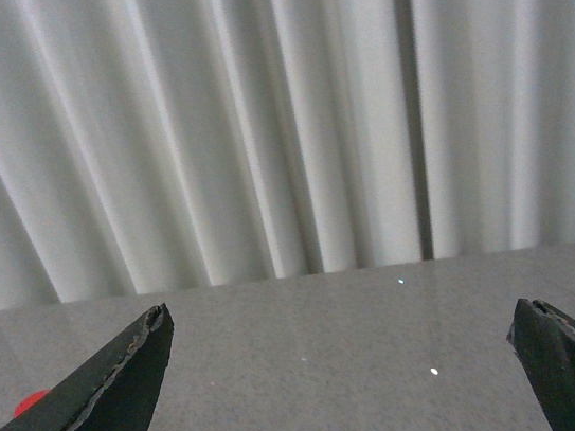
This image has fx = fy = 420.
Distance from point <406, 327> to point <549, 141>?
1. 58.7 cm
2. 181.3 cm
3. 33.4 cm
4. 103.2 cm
3
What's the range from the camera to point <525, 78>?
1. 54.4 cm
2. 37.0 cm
1
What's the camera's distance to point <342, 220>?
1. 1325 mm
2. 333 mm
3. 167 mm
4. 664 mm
4
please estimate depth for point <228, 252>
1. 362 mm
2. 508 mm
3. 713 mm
3
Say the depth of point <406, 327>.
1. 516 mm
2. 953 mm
1
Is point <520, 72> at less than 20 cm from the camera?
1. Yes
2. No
2
